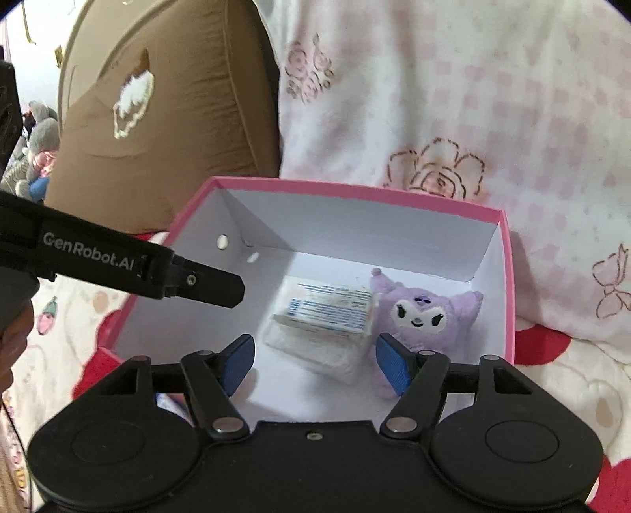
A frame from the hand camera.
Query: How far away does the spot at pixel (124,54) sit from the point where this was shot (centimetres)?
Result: I'd say 30.1 centimetres.
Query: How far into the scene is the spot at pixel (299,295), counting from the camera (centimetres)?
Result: 22.5 centimetres, roughly.
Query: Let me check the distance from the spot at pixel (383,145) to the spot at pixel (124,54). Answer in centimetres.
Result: Around 45.0 centimetres, point to point.
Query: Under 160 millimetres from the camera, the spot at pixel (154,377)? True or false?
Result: True
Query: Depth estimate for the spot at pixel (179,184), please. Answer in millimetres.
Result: About 318 millimetres.
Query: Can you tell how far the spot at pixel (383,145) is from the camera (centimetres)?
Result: 22.4 centimetres.
